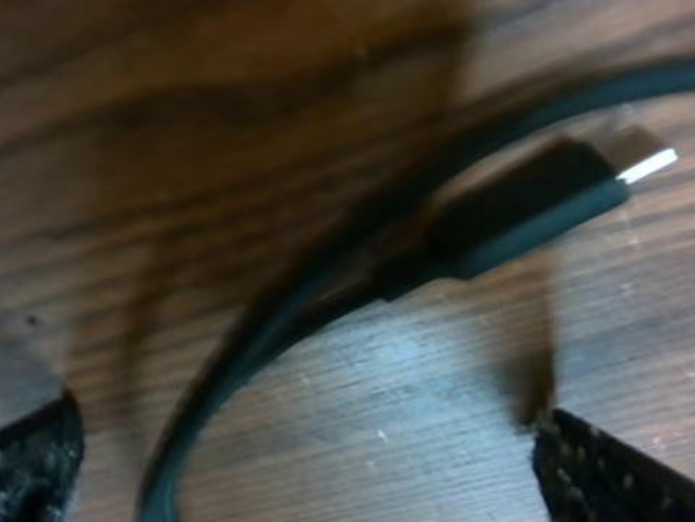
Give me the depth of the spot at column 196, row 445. 9.8 cm
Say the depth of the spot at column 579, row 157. 6.9 cm
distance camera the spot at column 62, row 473 8.4 cm
